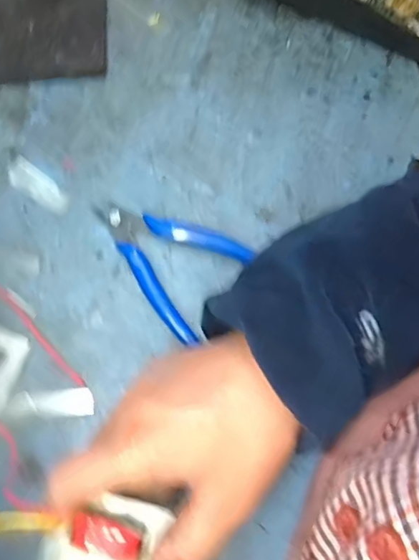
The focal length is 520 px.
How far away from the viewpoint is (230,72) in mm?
402

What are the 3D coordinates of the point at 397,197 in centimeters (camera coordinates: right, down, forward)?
(11.2, -4.9, 31.5)

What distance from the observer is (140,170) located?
0.381m

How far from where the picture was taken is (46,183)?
0.375m

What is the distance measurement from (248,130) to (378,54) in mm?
117

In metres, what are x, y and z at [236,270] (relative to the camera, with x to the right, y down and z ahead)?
(0.018, -0.007, 0.365)

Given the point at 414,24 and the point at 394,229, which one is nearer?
the point at 394,229

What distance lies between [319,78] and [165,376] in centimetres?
26.4

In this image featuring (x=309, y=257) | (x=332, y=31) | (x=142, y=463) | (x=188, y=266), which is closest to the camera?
(x=142, y=463)

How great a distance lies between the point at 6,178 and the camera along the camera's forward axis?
37.7 cm

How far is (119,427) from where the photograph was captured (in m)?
0.260

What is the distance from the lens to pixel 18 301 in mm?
356

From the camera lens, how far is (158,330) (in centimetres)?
35.5

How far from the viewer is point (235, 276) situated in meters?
0.364

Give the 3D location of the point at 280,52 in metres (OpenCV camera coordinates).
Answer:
(0.055, -0.177, 0.406)

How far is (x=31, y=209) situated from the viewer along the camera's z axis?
0.371 m

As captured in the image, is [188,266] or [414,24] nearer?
[188,266]

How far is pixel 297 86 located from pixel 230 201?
0.351ft

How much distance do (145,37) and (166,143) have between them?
94 mm

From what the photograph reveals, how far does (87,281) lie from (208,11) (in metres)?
0.238

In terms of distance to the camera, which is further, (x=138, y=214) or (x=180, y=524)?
(x=138, y=214)

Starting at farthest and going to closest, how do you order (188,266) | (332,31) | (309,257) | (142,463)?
(332,31)
(188,266)
(309,257)
(142,463)

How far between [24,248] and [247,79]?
0.213 meters
